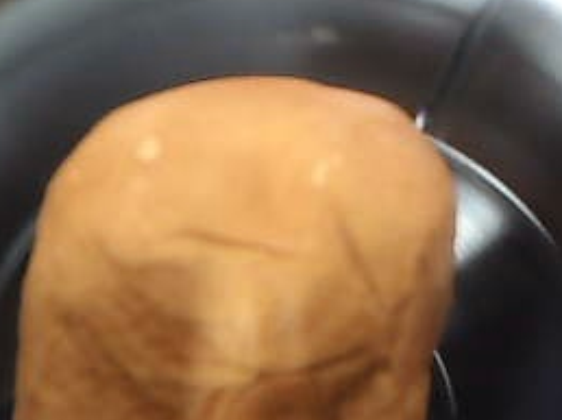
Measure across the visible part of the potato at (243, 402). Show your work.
Actual size ≈ 4.3 cm
Edge pixels: (13, 385), (426, 417)
Size in the image = √((426 - 13)² + (417 - 385)²) = 414 px
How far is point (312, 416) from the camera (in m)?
0.09
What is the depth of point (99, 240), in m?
0.10
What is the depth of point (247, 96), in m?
0.10
